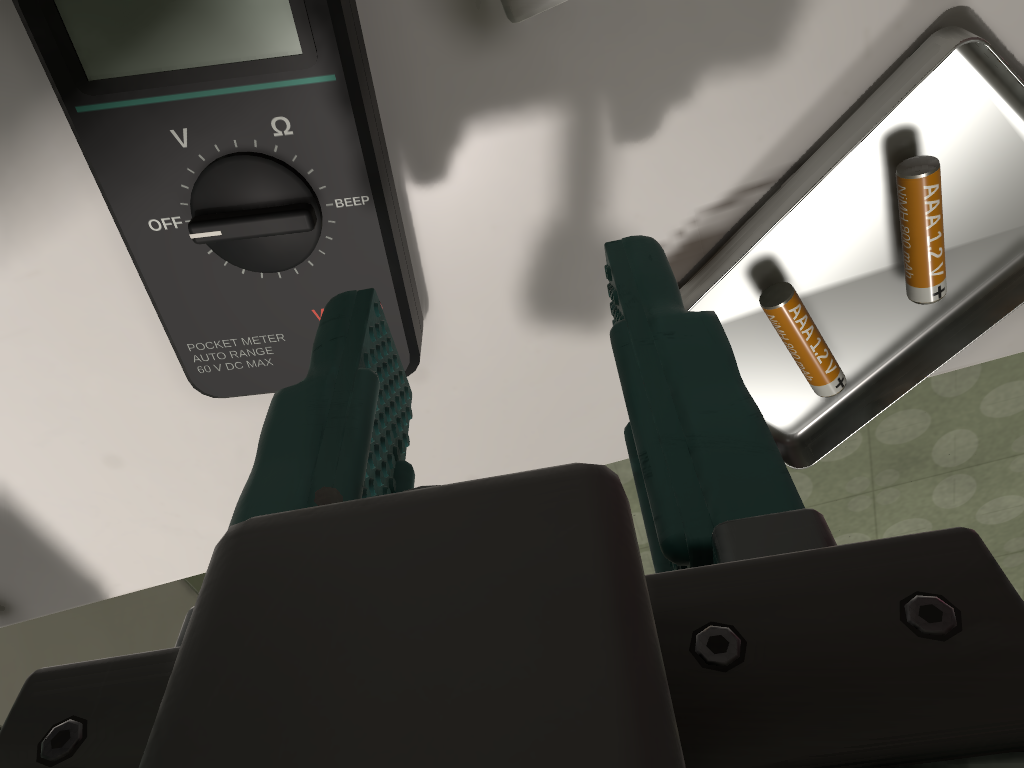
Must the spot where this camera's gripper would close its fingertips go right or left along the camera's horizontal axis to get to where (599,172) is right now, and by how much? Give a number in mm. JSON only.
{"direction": "right", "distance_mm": 26}

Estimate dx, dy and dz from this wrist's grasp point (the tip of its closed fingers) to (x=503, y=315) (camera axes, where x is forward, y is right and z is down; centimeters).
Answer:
(8.1, -0.1, -0.9)

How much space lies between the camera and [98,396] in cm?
25.2

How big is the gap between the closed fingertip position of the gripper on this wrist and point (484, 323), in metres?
0.083

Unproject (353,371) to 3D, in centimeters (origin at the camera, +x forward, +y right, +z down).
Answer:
(12.9, -2.7, -0.2)

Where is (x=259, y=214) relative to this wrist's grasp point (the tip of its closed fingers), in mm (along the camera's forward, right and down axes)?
(24, -57, -27)

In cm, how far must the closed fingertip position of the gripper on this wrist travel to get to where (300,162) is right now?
6.7

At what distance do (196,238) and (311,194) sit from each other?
2.9cm

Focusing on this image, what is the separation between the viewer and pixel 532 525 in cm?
5.2

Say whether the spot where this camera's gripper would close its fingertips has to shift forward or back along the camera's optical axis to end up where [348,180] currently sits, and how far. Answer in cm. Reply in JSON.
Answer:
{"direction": "forward", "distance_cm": 2.8}

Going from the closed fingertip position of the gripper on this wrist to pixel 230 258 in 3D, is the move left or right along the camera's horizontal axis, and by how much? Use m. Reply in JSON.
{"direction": "left", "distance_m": 0.069}

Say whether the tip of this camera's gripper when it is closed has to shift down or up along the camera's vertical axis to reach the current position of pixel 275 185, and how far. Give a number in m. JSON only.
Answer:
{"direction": "up", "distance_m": 0.034}

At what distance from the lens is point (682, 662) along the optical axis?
0.066 metres

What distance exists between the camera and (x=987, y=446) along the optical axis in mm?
1305

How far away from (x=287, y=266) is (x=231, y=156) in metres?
0.030

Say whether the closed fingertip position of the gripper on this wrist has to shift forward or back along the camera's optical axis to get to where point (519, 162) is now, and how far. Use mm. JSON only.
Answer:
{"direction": "forward", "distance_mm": 51}

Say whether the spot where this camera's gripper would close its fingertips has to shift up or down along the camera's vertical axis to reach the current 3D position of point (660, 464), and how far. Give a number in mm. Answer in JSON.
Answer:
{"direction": "down", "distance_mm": 23}

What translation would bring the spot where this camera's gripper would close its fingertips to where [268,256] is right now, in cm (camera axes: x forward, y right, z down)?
(3.6, -5.9, -1.9)

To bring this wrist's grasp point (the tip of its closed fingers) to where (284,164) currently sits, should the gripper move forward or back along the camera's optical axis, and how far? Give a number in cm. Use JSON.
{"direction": "forward", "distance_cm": 2.3}

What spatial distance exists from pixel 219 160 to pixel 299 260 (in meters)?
0.030
